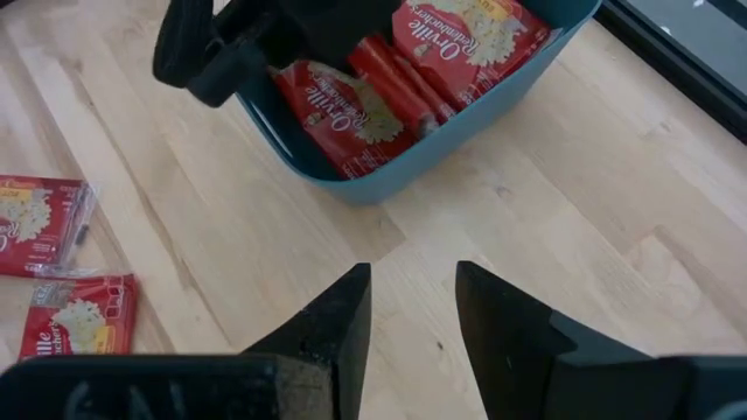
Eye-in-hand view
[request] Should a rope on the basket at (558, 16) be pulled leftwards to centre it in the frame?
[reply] Yes.
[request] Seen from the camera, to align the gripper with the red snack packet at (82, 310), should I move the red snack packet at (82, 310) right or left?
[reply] Right.
